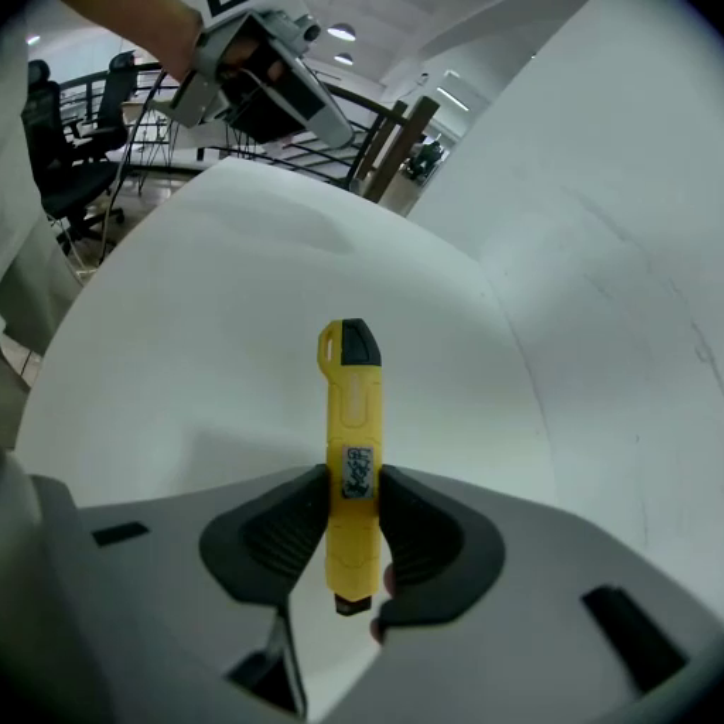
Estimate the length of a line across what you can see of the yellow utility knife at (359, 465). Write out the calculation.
True size ~ 2.8 cm
Endpoints: (327, 467), (381, 465)
Apparent size = sqrt((381 - 327)**2 + (467 - 465)**2) = 54 px
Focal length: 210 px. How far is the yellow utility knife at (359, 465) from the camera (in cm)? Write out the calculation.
Depth = focal length * true size / apparent size = 210 * 2.8 / 54 = 10.9 cm
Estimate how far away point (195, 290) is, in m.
0.153
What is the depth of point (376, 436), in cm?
10.6
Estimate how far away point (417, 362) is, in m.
0.219
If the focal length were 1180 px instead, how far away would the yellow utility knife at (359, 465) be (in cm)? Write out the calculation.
Depth = focal length * true size / apparent size = 1180 * 2.8 / 54 = 61.2 cm
